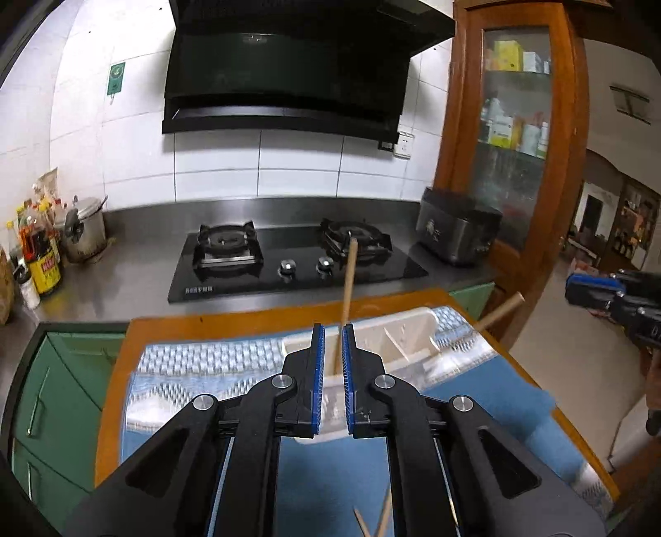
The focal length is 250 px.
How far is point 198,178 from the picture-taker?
808 mm

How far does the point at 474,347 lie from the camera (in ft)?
1.464

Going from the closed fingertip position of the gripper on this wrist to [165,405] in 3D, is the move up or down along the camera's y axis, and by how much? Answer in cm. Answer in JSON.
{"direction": "down", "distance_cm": 16.3}

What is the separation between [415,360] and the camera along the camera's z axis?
0.241m

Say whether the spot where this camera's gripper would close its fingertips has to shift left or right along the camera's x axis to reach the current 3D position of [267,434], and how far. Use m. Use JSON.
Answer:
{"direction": "left", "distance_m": 0.017}

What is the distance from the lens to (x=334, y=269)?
0.732 metres

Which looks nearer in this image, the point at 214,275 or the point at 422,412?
the point at 422,412

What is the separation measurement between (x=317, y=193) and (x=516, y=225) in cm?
84.3

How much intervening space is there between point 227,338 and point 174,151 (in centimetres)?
73.2

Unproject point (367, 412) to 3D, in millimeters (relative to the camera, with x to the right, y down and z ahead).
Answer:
(10, 44, 68)

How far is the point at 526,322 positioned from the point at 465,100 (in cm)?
111.5

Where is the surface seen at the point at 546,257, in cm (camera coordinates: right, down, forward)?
(82.2, -3.9, 72.6)

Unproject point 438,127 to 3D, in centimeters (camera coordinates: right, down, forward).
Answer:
(51.8, -68.3, 103.6)

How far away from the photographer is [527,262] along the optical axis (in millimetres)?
764

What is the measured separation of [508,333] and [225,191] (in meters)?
1.321

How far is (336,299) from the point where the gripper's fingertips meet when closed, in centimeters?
48.1

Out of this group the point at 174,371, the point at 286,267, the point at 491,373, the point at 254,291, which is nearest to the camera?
the point at 174,371

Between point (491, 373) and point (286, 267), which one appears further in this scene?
point (286, 267)

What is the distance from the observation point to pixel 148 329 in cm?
39.9

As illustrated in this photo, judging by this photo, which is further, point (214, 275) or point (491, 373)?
point (214, 275)

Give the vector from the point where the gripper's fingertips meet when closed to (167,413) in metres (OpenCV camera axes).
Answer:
(-0.232, 0.170, 0.125)

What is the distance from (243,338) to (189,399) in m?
0.157

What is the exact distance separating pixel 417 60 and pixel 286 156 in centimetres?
76.6

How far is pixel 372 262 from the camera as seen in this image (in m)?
0.801

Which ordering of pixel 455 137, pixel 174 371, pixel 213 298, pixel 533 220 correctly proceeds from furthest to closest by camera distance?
pixel 455 137 → pixel 533 220 → pixel 213 298 → pixel 174 371

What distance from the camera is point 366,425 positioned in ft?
0.210

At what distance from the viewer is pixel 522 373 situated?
38.2cm
